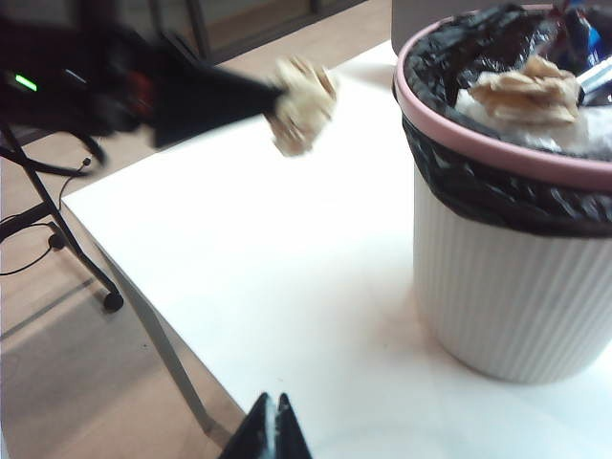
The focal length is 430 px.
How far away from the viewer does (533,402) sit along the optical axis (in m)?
0.39

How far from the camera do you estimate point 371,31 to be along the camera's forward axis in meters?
3.28

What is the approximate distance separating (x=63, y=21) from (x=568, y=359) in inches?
16.83

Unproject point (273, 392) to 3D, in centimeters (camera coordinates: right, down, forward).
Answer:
(-3.7, 15.9, 42.0)

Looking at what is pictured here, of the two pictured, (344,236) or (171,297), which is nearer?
(171,297)

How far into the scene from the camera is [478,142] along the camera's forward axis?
0.24 m

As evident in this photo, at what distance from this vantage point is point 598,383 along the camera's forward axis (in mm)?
399

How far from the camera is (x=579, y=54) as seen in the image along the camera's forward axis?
12.48 inches

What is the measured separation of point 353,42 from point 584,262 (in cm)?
317.0

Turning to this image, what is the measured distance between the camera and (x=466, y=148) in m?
0.25

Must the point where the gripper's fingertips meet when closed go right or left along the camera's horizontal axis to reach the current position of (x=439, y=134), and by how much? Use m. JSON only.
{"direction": "right", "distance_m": 0.087}

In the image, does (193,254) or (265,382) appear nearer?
(265,382)

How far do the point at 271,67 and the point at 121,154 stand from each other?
121.6cm

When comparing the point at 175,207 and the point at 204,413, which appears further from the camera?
the point at 204,413

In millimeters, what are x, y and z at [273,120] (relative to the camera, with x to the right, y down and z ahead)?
(-22, -64, 258)

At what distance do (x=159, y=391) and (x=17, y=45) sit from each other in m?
1.22

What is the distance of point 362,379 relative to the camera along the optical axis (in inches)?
16.62

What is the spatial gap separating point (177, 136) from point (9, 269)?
1820 mm

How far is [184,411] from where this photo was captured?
120.4 centimetres

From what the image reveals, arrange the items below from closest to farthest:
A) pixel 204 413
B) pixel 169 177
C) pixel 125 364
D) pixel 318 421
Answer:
pixel 318 421 < pixel 169 177 < pixel 204 413 < pixel 125 364

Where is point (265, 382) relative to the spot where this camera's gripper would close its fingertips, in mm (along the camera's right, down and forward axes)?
(-36, 115, 333)

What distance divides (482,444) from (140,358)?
1200 millimetres

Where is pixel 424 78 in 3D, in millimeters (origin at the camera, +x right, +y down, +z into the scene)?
(85, -113, 329)

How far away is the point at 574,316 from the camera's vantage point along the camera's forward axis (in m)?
0.32

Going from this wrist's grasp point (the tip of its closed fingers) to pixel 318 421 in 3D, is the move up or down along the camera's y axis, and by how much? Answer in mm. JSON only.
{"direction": "down", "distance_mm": 138}

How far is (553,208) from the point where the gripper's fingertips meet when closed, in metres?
0.19

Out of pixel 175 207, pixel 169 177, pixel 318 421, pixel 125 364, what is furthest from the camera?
pixel 125 364
